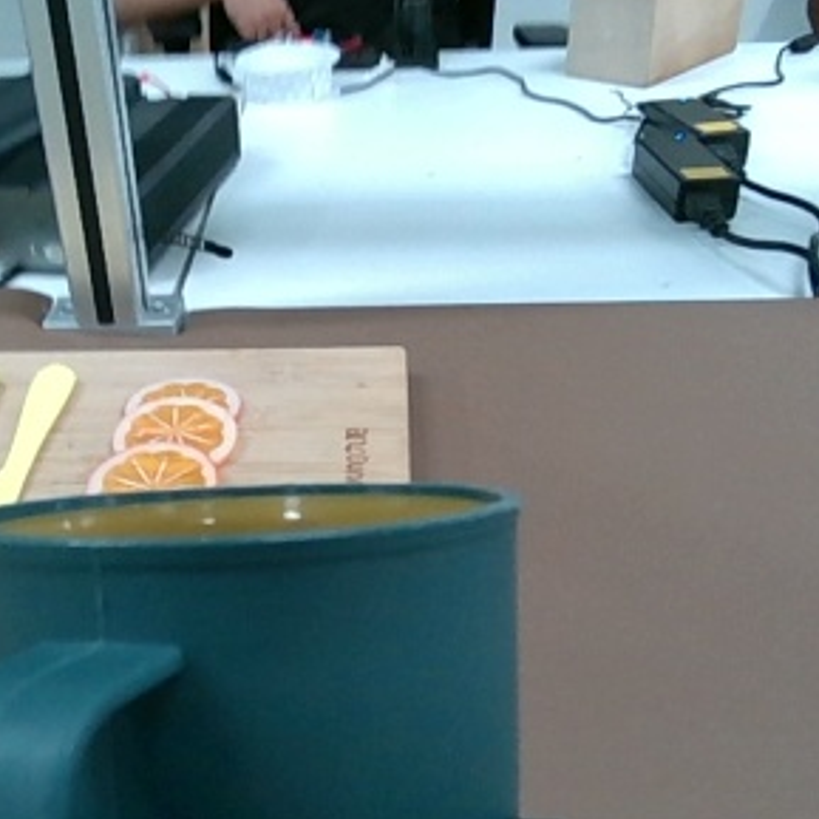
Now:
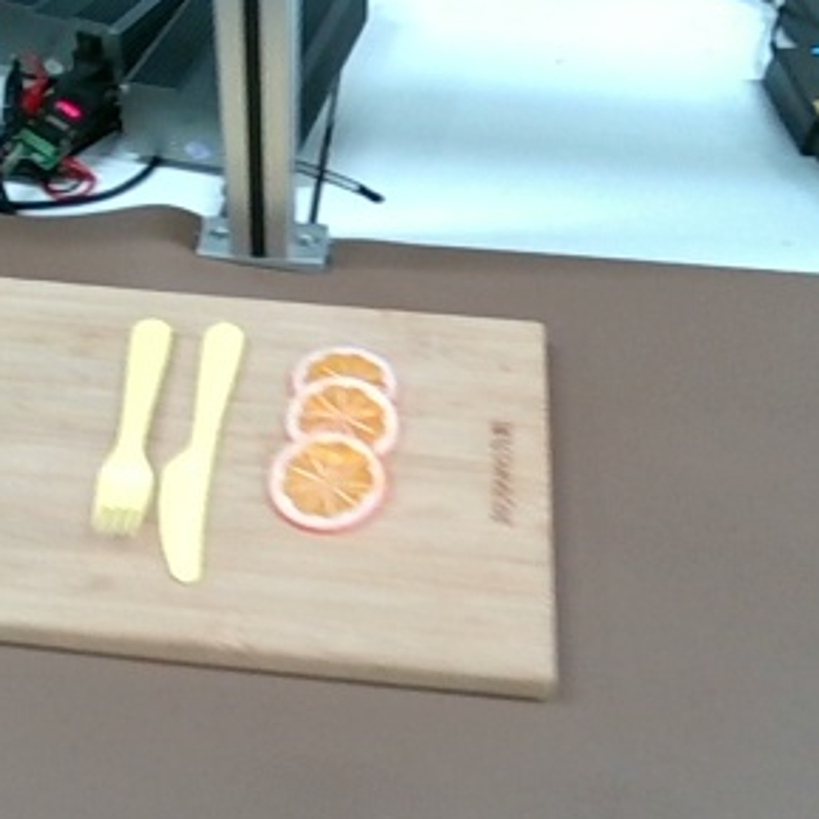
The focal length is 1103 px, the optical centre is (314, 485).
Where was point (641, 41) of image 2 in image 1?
[511, 155]
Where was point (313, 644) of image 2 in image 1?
hidden
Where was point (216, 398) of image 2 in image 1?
[38, 427]
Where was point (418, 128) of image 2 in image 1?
[287, 229]
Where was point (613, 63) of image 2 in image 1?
[483, 172]
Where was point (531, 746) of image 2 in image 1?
hidden
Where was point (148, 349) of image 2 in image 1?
out of view
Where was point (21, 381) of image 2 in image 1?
out of view
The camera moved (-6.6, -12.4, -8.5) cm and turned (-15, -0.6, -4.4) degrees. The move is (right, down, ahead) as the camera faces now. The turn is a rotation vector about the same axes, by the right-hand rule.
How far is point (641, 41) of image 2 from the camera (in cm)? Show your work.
In image 1: (511, 155)
Lens distortion: small
Corrected for the turn = (511, 155) rotated by (15, 0.6, 4.4) degrees = (588, -176)
Disparity in y = -176 - 41 = -217 px
Pixels from centre = -176 - 485 = -661 px
Depth = (focal length * move down - pixels from centre * move ahead) / disparity = (1103 * (-12.4) - (-661) * (-8.5)) / (-217) = (-13677.2 - 5618.5) / (-217) = -19295.7 / (-217) = 88.9 cm
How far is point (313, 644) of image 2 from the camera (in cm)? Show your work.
In image 1: hidden, so can't triangulate
Depth: about 48.5 cm
